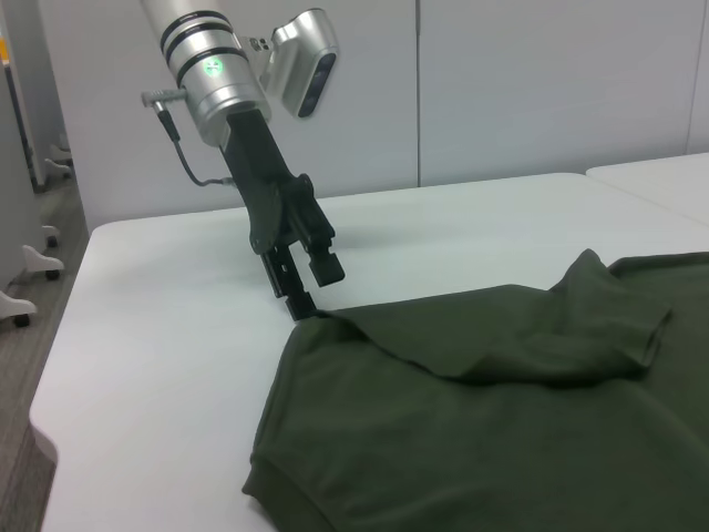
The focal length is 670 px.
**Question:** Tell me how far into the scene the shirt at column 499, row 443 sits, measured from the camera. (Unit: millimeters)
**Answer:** Roughly 345 mm

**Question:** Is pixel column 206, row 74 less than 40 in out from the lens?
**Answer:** Yes

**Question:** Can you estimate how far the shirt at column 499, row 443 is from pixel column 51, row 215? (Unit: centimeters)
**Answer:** Roughly 274.9 cm

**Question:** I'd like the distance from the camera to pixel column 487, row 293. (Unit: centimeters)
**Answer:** Roughly 50.6 cm

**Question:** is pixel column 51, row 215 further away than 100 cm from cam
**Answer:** Yes

